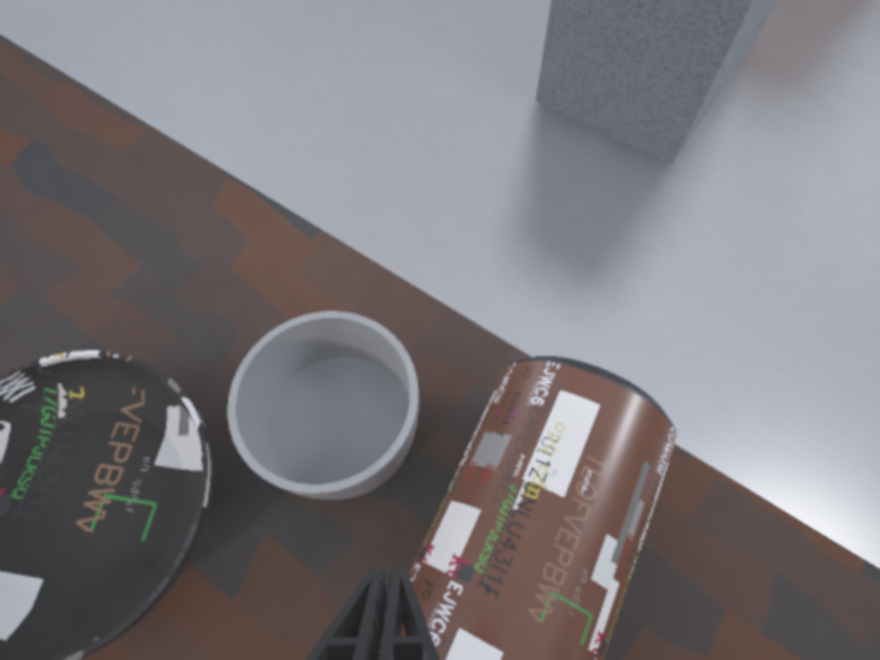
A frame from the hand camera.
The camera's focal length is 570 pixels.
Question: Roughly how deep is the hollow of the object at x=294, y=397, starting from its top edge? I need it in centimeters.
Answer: about 3.3 centimeters

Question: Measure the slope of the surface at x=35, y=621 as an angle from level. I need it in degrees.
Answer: about 30°

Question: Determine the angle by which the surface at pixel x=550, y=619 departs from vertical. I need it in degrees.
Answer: about 71°

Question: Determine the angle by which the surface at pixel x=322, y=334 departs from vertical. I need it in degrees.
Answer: about 4°

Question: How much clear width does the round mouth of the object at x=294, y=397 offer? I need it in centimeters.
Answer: about 6.5 centimeters

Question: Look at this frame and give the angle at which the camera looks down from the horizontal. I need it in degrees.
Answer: about 65°

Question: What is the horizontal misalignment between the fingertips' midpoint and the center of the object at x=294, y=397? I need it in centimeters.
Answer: about 7.5 centimeters

